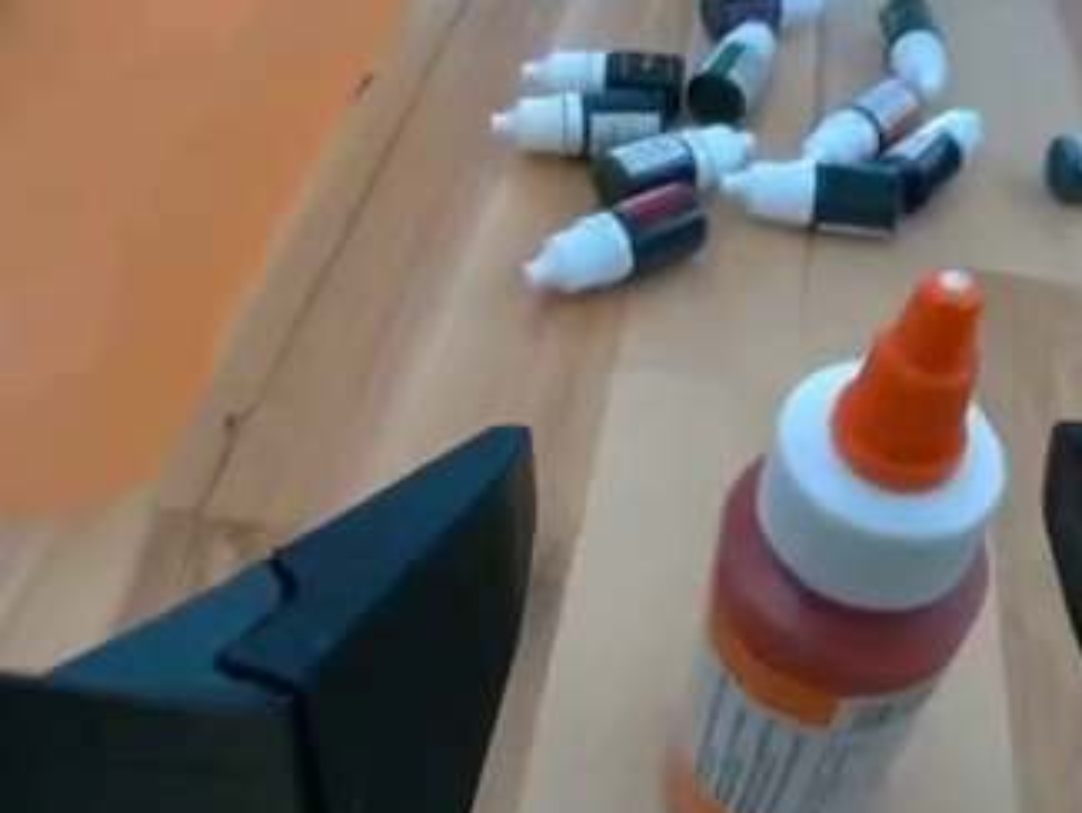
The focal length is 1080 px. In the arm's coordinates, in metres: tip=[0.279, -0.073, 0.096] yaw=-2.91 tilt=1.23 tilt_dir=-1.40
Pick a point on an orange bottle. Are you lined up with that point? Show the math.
Orange bottle: at (843, 588)
Spot straight below the gripper: (745, 641)
Offset right in the picture: about 0.009 m
Offset up in the picture: about 0.000 m
Picture right, in the arm's axes = (cos(yaw), sin(yaw)) = (cos(-2.91), sin(-2.91)) = (-0.973, -0.230)
Picture up, in the arm's axes = (-sin(yaw), cos(yaw)) = (0.230, -0.973)
Move = offset right * picture right + offset up * picture up = 0.009 * (-0.973, -0.230) + 0.000 * (0.230, -0.973) = (-0.009, -0.002) m
New position = tip + move = (0.279, -0.073) + (-0.009, -0.002) = (0.270, -0.075) m
Length of the move = sqrt((-0.009)^2 + (-0.002)^2) = 0.009 m
Lined up (within 0.02 m)? 0.009 < 0.02, so yes
